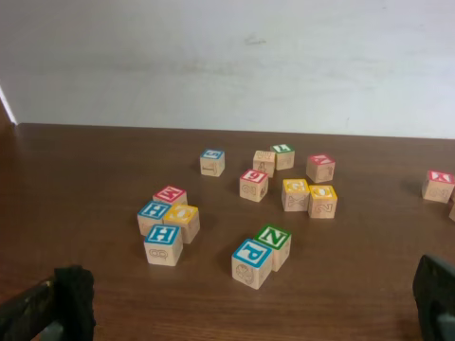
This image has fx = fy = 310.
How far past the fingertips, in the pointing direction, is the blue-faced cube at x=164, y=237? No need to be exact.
7 in more.

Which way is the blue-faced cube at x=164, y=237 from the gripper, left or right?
The blue-faced cube at x=164, y=237? left.

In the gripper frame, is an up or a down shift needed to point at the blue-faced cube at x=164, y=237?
You'd move down.

